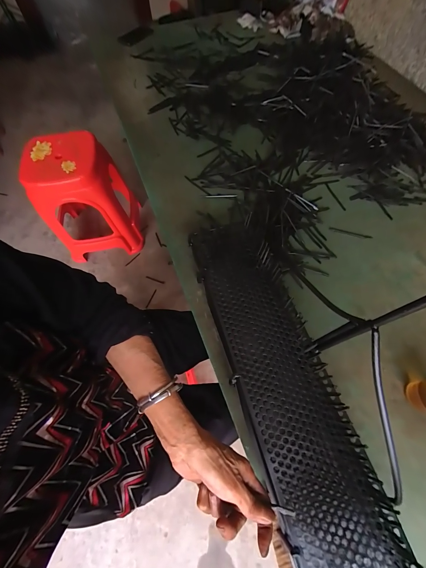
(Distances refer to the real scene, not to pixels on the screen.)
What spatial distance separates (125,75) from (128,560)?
6.018 feet

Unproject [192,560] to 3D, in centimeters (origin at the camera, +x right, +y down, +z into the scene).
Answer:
(-6.9, 93.6, 80.1)

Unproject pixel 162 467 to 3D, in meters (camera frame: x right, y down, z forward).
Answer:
(-0.092, 0.332, 0.429)

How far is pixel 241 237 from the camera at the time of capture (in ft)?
1.738

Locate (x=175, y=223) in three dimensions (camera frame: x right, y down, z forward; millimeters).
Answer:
(-103, -164, 642)

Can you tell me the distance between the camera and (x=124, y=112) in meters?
0.915

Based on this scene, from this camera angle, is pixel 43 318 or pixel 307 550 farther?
pixel 307 550

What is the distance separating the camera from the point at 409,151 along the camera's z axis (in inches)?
25.86

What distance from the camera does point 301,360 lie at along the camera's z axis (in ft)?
1.325

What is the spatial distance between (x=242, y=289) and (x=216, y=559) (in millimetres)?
985

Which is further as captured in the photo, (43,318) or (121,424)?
(121,424)

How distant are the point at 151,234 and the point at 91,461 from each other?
121.1 centimetres

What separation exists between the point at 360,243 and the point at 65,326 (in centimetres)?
64.4

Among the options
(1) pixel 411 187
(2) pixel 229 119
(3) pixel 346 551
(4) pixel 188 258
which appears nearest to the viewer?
(3) pixel 346 551

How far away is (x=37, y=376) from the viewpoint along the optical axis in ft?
0.759

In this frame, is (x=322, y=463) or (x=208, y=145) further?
(x=208, y=145)

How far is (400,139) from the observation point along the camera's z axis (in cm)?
64.8

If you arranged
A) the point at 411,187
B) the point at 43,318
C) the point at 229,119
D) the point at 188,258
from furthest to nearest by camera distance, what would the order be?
1. the point at 229,119
2. the point at 411,187
3. the point at 188,258
4. the point at 43,318

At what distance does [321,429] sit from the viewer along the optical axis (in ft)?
1.171

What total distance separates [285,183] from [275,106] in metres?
0.253

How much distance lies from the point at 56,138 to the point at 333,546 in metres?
1.402

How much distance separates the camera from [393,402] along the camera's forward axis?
0.442 metres

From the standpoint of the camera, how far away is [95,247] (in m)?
1.148
